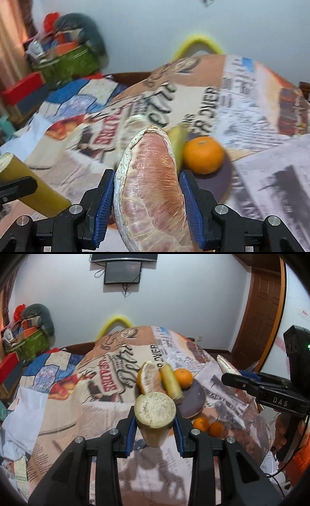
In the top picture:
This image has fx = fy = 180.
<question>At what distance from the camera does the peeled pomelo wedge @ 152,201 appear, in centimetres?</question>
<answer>9.5 centimetres.</answer>
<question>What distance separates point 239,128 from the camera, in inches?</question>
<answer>14.6 inches.</answer>
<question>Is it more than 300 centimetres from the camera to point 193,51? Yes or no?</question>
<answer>No.</answer>
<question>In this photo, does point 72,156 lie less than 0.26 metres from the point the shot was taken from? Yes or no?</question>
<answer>No.</answer>
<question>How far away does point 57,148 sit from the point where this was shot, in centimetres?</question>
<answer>40.7 centimetres.</answer>
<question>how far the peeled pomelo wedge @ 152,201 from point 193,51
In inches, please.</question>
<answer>57.4 inches.</answer>
